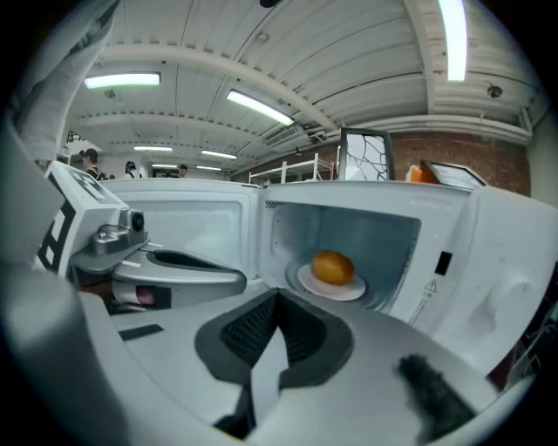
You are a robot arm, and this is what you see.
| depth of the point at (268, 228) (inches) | 12.4 |
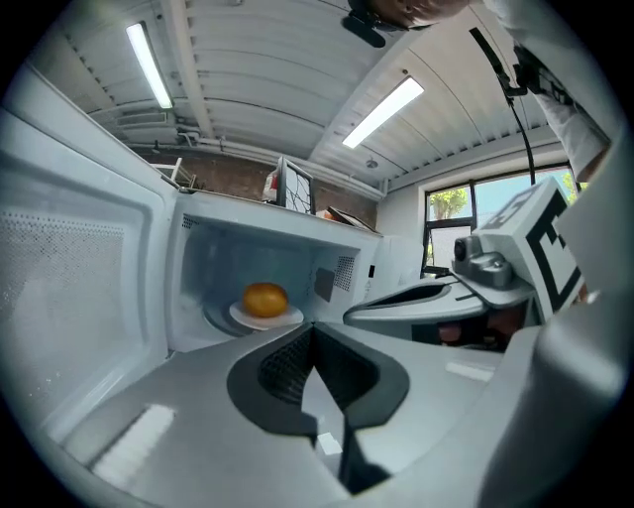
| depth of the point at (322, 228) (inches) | 8.9 |
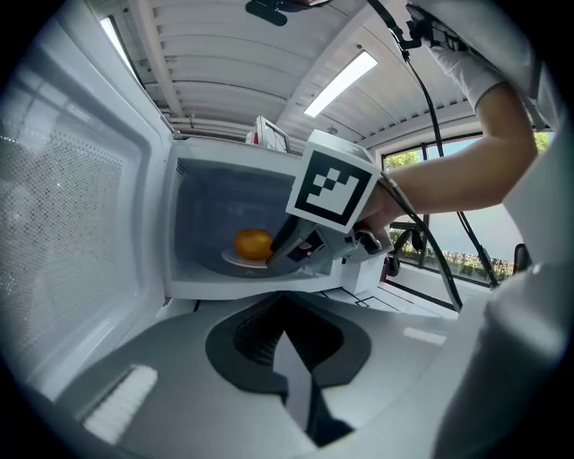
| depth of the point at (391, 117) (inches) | 62.7 |
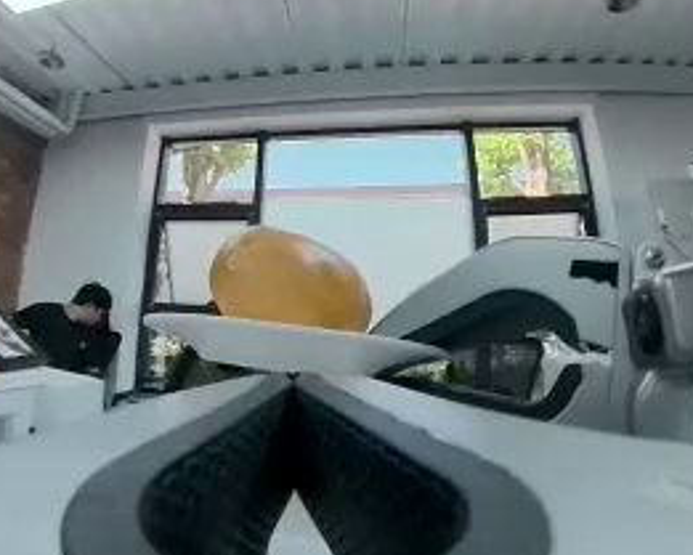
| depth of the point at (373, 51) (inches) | 97.8 |
